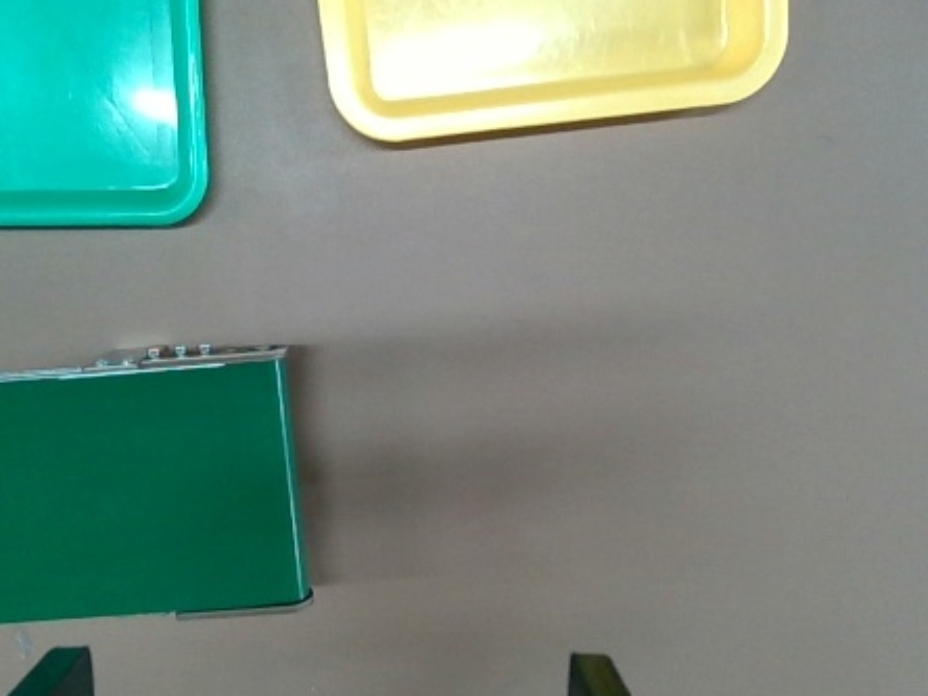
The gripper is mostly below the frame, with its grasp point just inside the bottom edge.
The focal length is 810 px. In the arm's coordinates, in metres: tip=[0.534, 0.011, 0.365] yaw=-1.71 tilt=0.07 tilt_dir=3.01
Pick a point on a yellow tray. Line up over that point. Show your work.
Yellow tray: at (492, 1)
Going straight down, the gripper lands at: (369, 368)
Error right in the image ≈ 0.076 m
Error up in the image ≈ 0.222 m
Image right, in the arm's axes = (cos(yaw), sin(yaw)) = (cos(-1.71), sin(-1.71)) = (-0.139, -0.990)
Image up, in the arm's axes = (-sin(yaw), cos(yaw)) = (0.990, -0.139)
Move = error right × image right + error up × image up = 0.076 × (-0.139, -0.990) + 0.222 × (0.990, -0.139) = (0.209, -0.106) m
Goal = tip + move = (0.534, 0.011) + (0.209, -0.106) = (0.743, -0.095) m
Length of the move = √(0.209² + (-0.106)²) = 0.234 m
Lined up already (within 0.02 m)? 0.234 ≥ 0.02, so no
